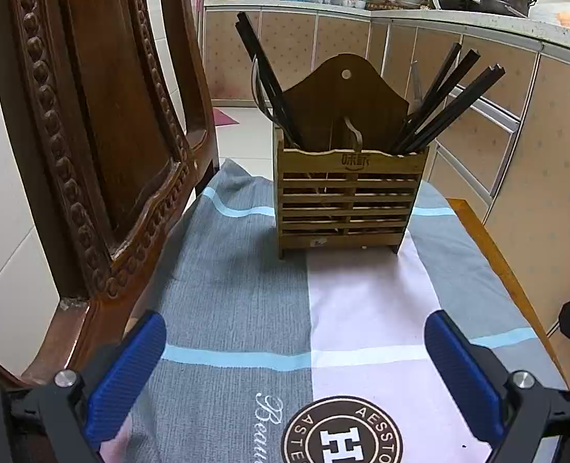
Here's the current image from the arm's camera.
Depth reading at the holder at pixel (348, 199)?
0.297 m.
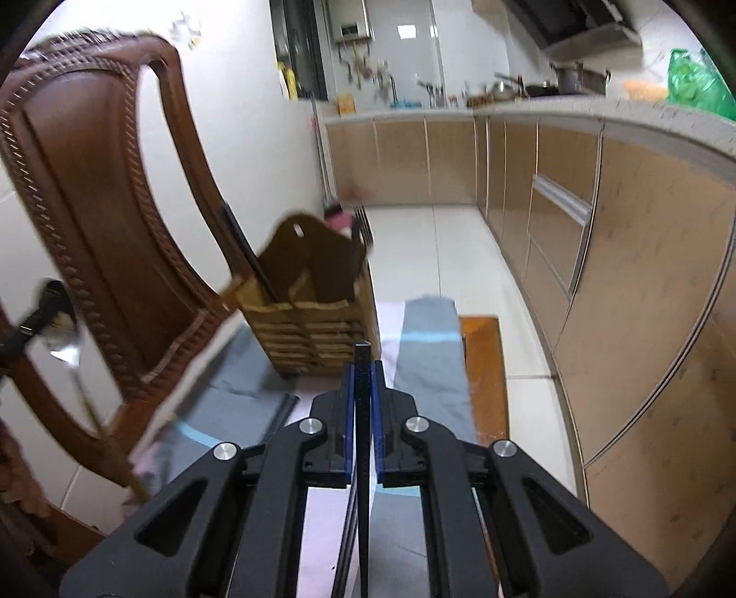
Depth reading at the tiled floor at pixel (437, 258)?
1.448 m.
